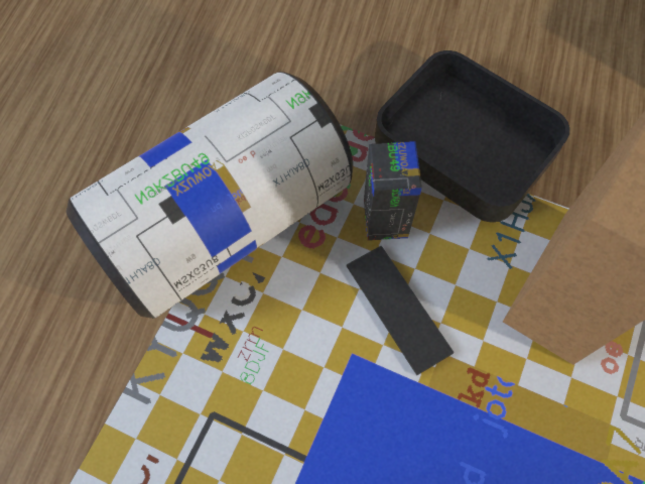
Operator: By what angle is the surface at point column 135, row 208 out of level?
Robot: 8°
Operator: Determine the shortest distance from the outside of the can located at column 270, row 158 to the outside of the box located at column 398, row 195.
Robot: 0.7 centimeters
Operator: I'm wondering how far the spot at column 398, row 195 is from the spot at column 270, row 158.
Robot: 5.9 centimeters
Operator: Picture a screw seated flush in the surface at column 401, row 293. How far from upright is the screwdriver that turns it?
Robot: 0°
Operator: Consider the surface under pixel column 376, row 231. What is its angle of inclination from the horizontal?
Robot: 90°
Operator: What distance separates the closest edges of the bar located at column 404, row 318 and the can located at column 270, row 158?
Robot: 3.2 centimeters
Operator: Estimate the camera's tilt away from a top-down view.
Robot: 24°
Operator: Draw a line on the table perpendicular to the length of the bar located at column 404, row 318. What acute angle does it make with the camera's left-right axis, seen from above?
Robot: 28°
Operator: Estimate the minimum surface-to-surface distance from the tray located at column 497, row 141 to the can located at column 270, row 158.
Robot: 3.1 centimeters
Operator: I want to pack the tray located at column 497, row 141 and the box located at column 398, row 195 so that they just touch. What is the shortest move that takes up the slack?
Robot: 1.5 centimeters
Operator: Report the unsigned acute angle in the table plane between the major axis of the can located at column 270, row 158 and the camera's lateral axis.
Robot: 37°
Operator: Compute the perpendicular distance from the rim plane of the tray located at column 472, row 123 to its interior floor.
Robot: 1.6 centimeters
